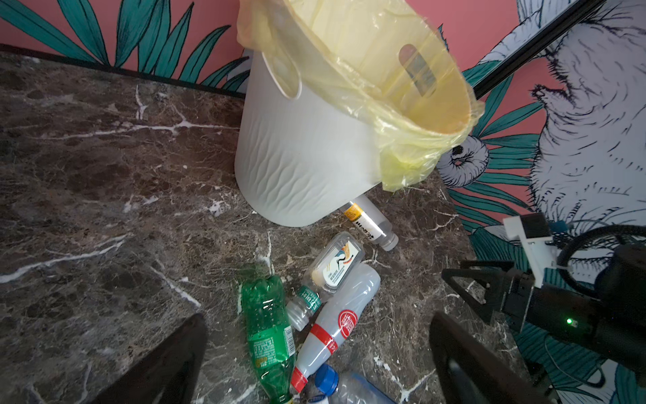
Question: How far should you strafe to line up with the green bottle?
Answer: 5.7 cm to the left

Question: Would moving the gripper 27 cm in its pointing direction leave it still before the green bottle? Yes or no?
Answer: no

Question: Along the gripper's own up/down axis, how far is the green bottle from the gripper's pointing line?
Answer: 19.5 cm down

